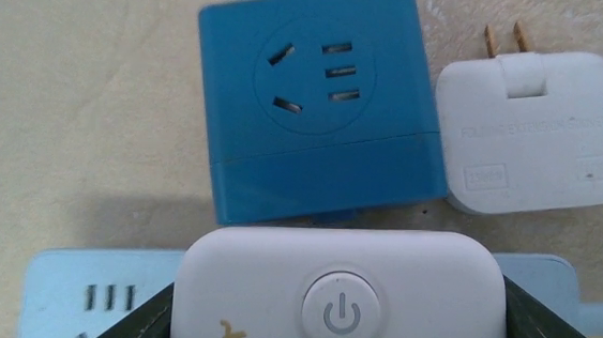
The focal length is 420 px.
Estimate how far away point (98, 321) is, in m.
0.129
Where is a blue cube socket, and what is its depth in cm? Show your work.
Position in the image: (320, 110)
Endpoints: (206, 117), (429, 86)
Apparent size = √((429 − 206)² + (117 − 86)²) = 225 px
Physical size ≈ 5.6 cm
Distance = focal length × physical size / apparent size = 420 × 5.6 / 225 = 10.5 cm
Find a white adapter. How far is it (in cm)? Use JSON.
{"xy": [537, 139], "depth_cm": 14.3}
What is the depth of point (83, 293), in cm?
13.0
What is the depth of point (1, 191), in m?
0.165
